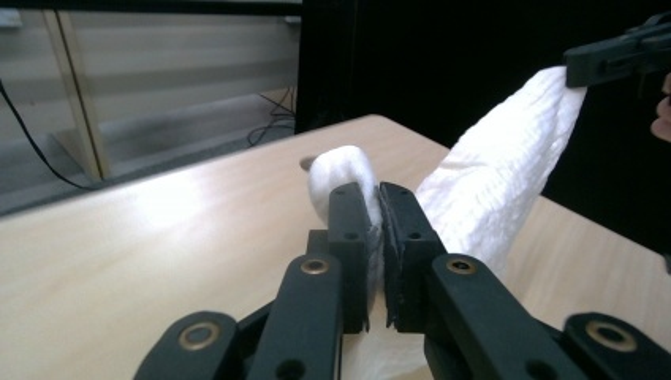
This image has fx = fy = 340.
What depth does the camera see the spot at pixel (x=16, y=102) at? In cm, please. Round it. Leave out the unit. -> 107
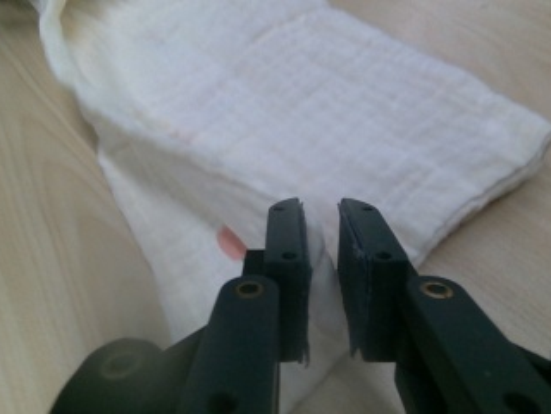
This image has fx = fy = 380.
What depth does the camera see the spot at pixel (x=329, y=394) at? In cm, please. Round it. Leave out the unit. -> 10
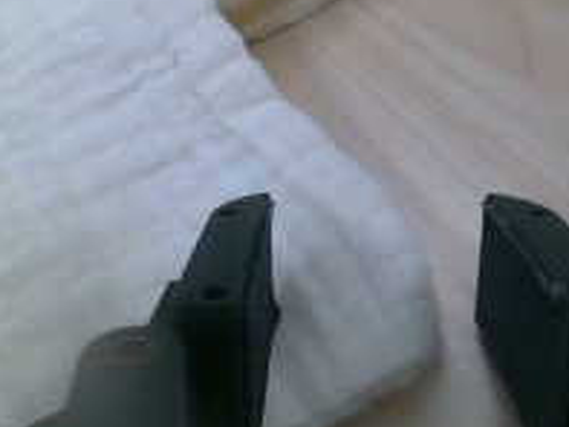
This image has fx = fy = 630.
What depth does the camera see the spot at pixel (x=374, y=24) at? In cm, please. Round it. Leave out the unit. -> 16
